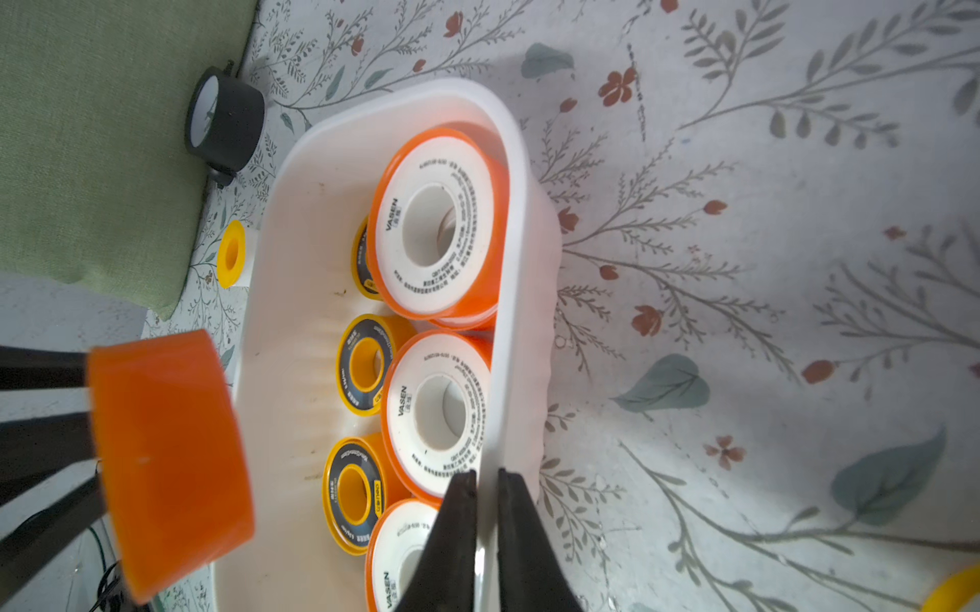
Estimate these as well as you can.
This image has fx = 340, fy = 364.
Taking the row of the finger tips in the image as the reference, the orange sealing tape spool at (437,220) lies above it.
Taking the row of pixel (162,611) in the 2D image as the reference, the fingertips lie above it.
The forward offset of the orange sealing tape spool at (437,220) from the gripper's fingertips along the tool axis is 9 cm.
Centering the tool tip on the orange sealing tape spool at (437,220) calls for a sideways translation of 2 cm to the left.
